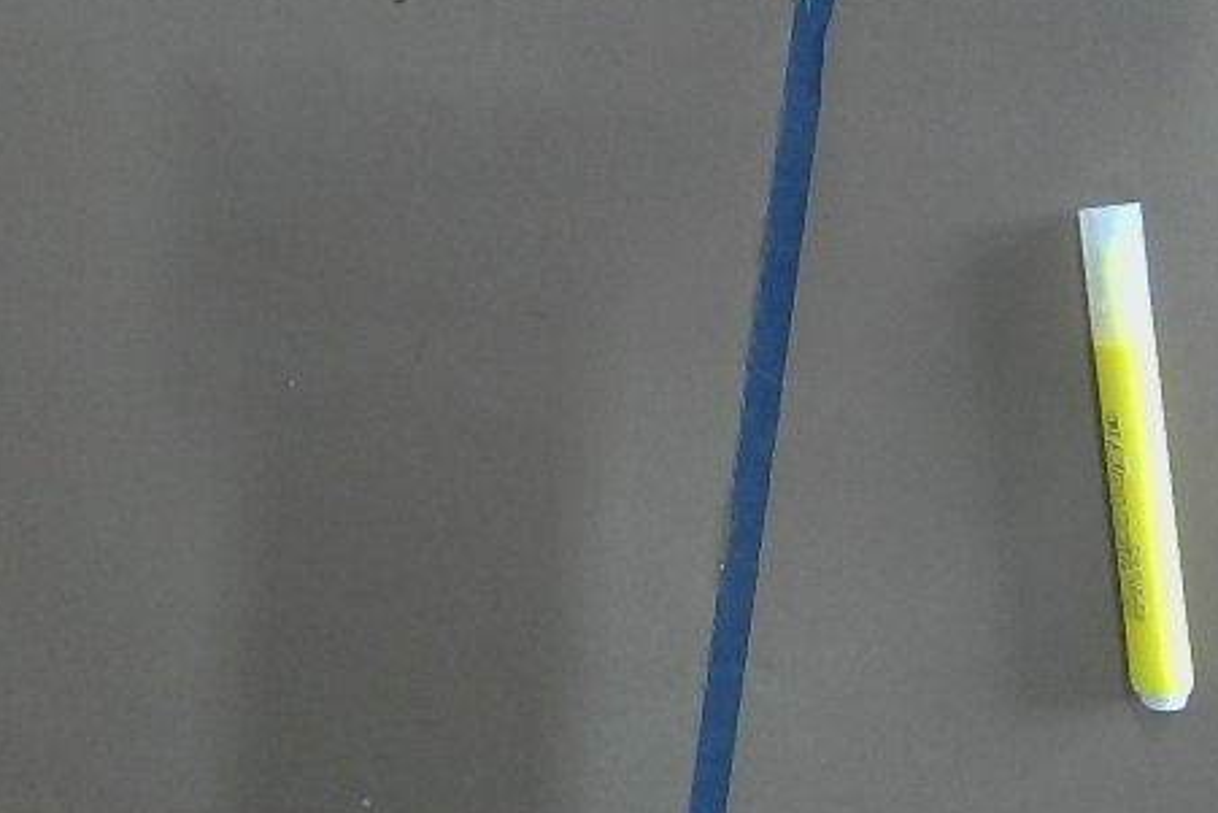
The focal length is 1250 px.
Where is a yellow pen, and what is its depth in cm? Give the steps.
Pixel: (1111, 230)
Opposite edges: (1108, 206), (1164, 708)
Size in pixels = sqrt((1164 - 1108)^2 + (708 - 206)^2) = 505 px
Actual size: about 13.4 cm
Distance = focal length * actual size / size in pixels = 1250 * 13.4 / 505 = 33.2 cm
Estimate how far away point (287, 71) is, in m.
0.334
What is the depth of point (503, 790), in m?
0.341
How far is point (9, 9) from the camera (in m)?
0.335
